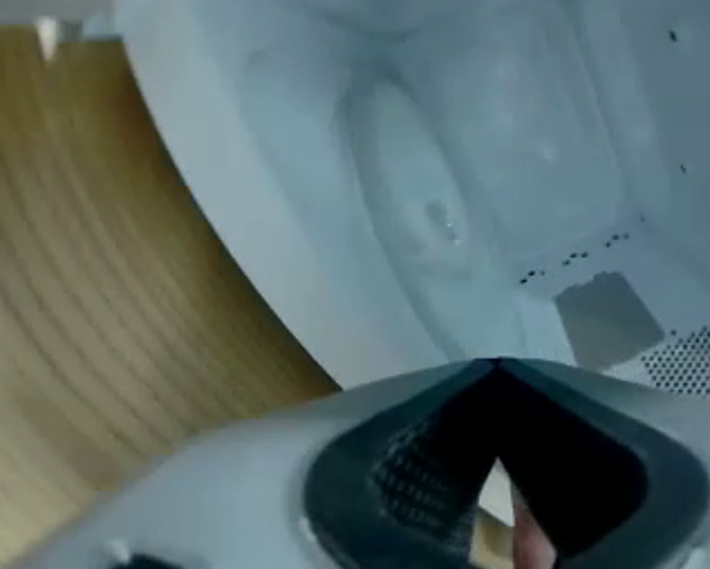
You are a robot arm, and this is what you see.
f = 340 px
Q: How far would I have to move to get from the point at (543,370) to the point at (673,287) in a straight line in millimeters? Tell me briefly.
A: Roughly 221 mm in a straight line.
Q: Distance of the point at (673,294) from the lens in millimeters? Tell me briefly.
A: Close to 192 mm.
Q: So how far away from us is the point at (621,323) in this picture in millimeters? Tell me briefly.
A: Estimated at 217 mm.
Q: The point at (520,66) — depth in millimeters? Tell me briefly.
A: Depth: 215 mm.
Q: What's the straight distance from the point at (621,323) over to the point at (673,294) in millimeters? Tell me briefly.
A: I get 50 mm.
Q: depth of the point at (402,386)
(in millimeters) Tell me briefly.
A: 99 mm from the camera.
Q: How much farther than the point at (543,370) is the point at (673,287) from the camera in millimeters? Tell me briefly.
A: By about 105 mm.
